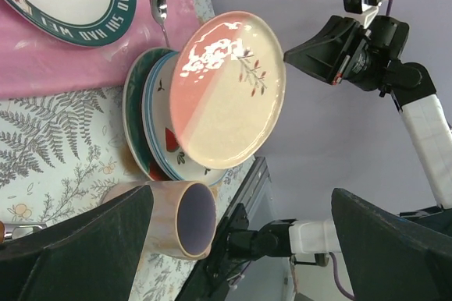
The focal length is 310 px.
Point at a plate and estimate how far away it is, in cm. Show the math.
Position in the image: (229, 75)
Edge pixels: (227, 12), (227, 168)
Apparent size = 168 - 12 = 156 px
True size ≈ 20.4 cm
Depth = focal length × true size / apparent size = 310 × 20.4 / 156 = 40.5 cm
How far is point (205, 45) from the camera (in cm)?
35.6
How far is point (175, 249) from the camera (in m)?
0.323
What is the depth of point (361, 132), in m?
0.727
